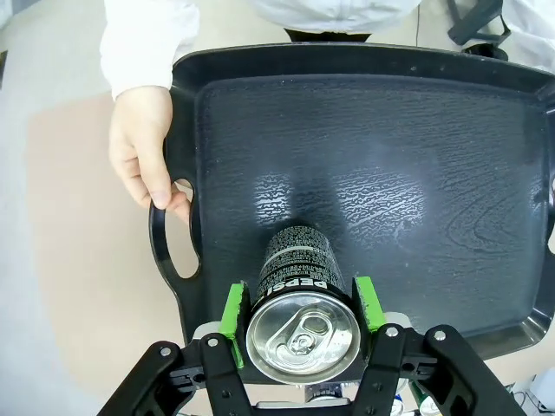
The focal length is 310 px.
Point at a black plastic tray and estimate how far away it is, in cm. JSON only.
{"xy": [413, 153], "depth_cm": 25.2}
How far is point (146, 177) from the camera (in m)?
0.214
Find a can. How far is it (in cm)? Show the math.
Location: (303, 333)
Endpoints: (249, 323), (344, 291)
Span in the image = √((344 − 249)² + (323 − 291)²) = 100 px
Physical span ≈ 4.3 cm
Distance = focal length × physical span ÷ span in the image = 310 × 4.3 ÷ 100 = 13.3 cm
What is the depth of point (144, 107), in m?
0.206
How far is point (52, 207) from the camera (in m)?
0.460
